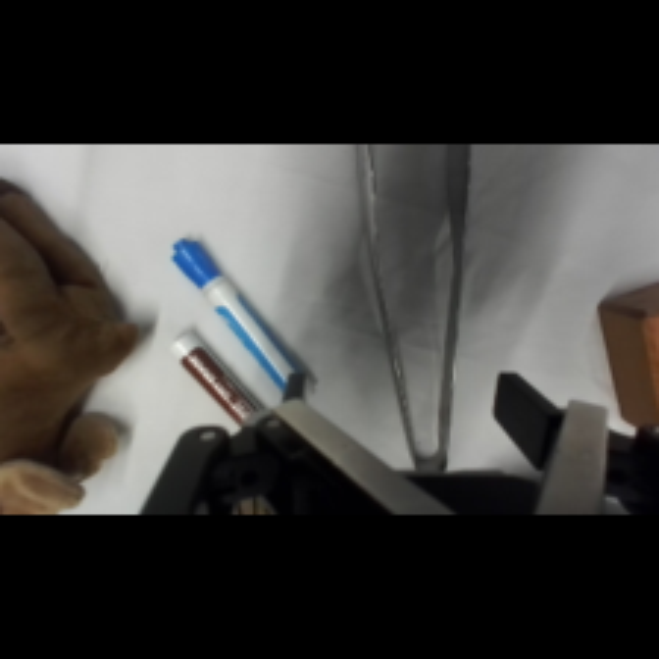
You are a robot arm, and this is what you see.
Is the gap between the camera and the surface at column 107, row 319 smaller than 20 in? Yes.
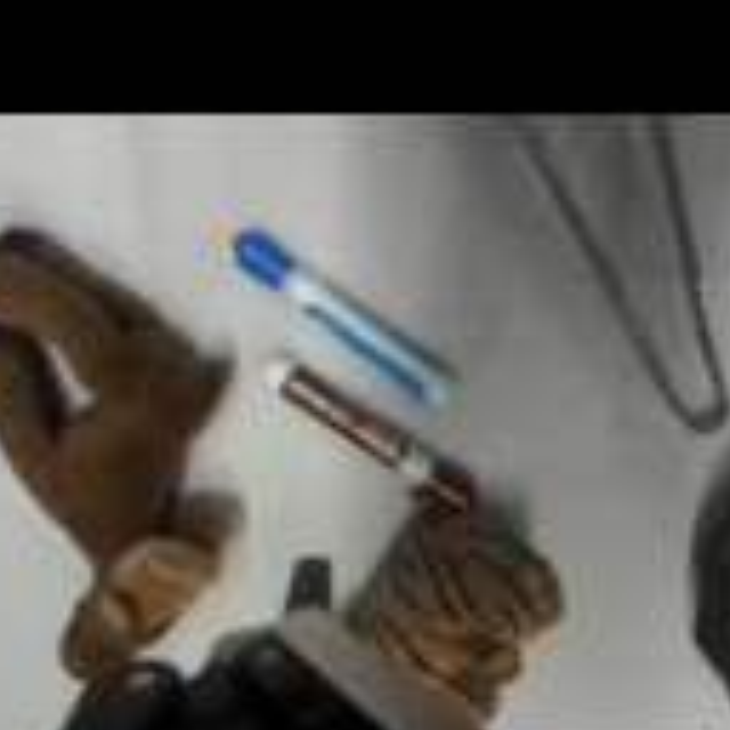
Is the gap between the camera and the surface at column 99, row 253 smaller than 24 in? Yes.
